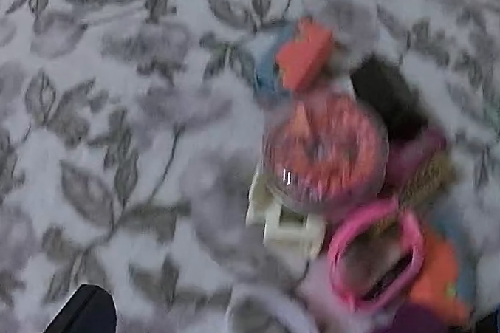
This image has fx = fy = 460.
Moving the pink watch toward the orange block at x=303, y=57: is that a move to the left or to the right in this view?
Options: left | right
left
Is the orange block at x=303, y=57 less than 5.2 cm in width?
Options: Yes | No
Yes
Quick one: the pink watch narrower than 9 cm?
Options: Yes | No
Yes
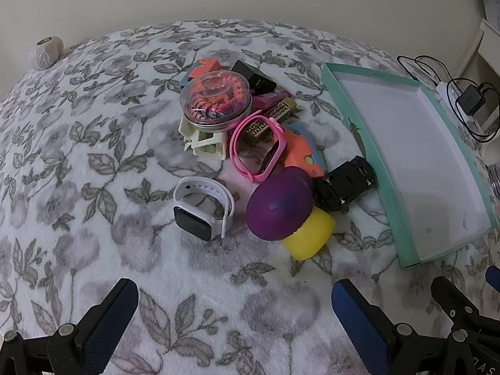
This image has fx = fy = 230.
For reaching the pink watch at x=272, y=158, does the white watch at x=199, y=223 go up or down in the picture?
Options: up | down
up
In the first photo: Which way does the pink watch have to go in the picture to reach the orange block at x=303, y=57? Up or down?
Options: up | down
up
